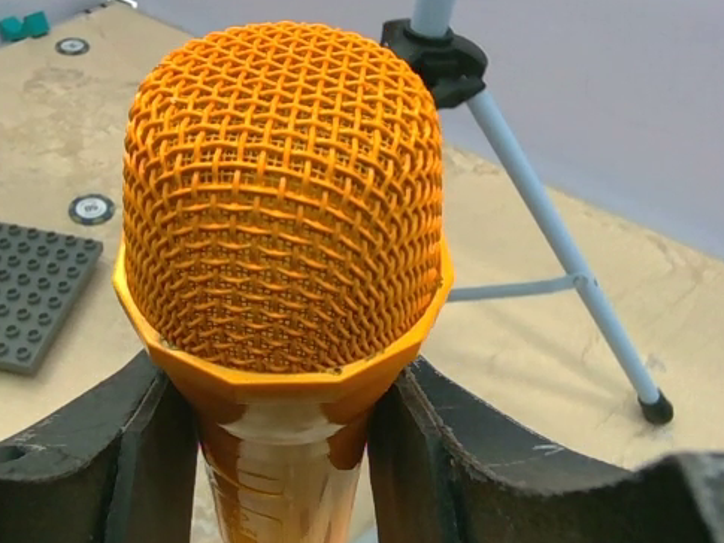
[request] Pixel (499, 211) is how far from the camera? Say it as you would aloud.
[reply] sixty-six centimetres
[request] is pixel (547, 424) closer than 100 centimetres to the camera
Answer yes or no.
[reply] yes
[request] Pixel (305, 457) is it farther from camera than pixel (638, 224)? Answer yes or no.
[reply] no
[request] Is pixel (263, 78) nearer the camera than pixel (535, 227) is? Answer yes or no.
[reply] yes
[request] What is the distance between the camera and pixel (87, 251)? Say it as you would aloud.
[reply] forty-nine centimetres
